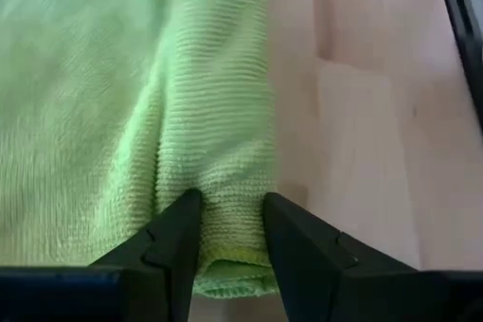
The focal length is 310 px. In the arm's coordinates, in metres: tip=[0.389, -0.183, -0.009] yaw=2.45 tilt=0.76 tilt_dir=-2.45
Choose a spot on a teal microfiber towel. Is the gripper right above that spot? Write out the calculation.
Teal microfiber towel: at (89, 105)
Spot straight below the gripper: (237, 207)
Gap right in the picture: about -0.057 m
Gap up in the picture: about 0.039 m
Picture right, in the arm's axes = (cos(yaw), sin(yaw)) = (cos(2.45), sin(2.45)) = (-0.770, 0.638)
Picture up, in the arm's axes = (-sin(yaw), cos(yaw)) = (-0.638, -0.770)
Move = gap right * picture right + gap up * picture up = -0.057 * (-0.770, 0.638) + 0.039 * (-0.638, -0.770) = (0.019, -0.066) m
Goal = tip + move = (0.389, -0.183) + (0.019, -0.066) = (0.408, -0.249) m
Distance to move = sqrt(0.019^2 + (-0.066)^2) = 0.069 m
Lined up (within 0.02 m)? 0.069 >= 0.02, so no
